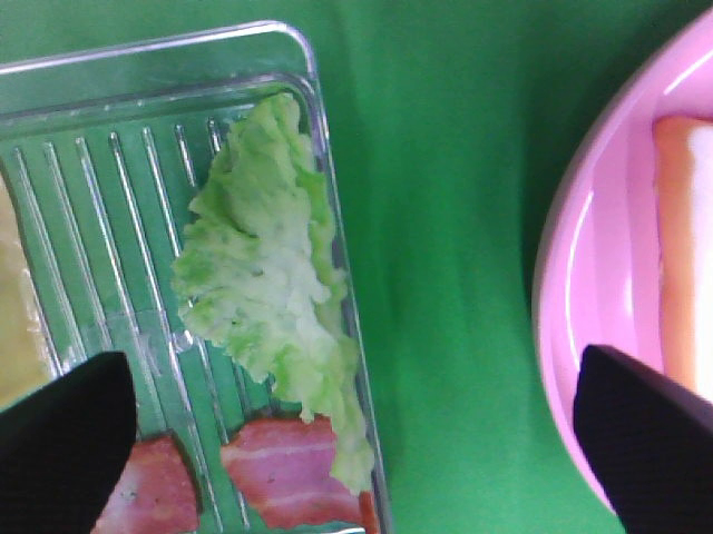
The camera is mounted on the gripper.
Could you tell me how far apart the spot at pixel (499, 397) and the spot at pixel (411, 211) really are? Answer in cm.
About 8.0 cm, straight-line.
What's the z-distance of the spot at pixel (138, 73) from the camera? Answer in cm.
Close to 17.7 cm.
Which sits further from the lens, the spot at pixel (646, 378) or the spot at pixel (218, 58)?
The more distant is the spot at pixel (218, 58).
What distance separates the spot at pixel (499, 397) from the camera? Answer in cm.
It's roughly 20.9 cm from the lens.
